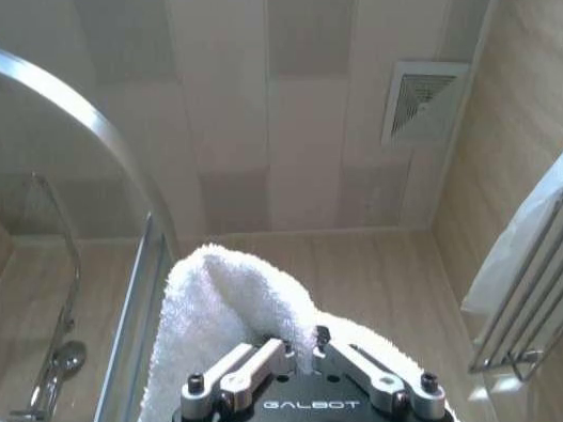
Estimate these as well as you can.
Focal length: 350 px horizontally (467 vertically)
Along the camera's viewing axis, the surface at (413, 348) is 1.3 m out.
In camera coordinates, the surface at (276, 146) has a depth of 1.4 m.
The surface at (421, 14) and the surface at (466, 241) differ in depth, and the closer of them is the surface at (421, 14).
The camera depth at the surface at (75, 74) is 1.2 m.
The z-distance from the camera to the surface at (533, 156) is 1.0 m.
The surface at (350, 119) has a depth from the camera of 1.3 m.
